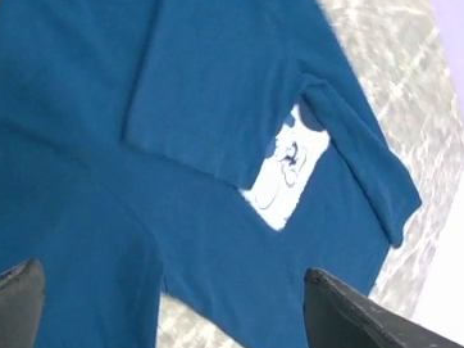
In 3D, how far are the fingertips from the blue cloth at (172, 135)?
A. 26.2 cm
B. 41.9 cm

A

